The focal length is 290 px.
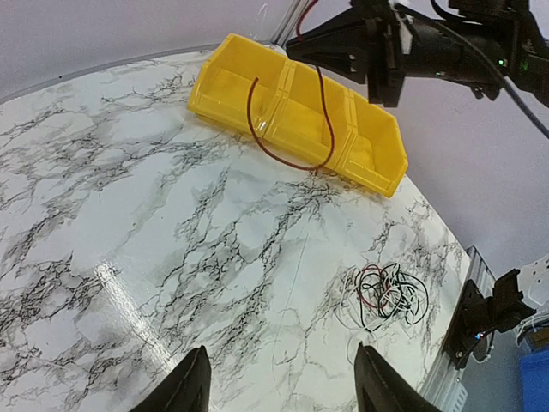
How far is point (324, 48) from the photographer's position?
225mm

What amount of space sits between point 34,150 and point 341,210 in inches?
17.60

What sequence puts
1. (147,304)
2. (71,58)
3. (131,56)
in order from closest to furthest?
(147,304)
(71,58)
(131,56)

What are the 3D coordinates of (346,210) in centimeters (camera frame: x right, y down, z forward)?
(10.6, -0.2, 44.8)

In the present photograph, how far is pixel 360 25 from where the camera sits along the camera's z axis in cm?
20.4

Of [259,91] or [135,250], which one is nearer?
[135,250]

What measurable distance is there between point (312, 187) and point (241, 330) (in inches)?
9.41

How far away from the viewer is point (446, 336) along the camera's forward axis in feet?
1.359

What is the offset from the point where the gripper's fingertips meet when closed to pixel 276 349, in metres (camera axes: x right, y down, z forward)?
(-0.004, 0.098, 0.201)

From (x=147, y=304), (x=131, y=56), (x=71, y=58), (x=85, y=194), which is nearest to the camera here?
(x=147, y=304)

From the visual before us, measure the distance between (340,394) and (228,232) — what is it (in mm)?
239

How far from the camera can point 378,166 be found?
524 mm

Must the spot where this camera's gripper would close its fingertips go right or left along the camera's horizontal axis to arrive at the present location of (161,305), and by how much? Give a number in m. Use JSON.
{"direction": "left", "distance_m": 0.120}

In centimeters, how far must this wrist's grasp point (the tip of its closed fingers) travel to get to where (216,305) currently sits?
21.5

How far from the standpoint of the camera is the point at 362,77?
0.237 meters

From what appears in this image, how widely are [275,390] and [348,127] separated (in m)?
0.372

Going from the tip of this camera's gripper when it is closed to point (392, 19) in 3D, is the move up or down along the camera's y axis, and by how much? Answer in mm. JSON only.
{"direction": "up", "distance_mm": 208}

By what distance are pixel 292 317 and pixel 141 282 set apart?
0.562ft

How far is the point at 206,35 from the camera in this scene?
52.0cm

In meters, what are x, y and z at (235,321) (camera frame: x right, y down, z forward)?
(-0.047, 0.117, 0.292)

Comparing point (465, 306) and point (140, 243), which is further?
point (465, 306)

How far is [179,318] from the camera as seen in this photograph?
26.9cm

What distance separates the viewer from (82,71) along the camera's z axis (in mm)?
363

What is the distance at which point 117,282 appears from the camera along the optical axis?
0.841 ft

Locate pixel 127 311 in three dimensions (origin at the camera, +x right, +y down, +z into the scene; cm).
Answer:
(-15.0, 9.8, 24.8)

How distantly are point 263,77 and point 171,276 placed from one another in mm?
389
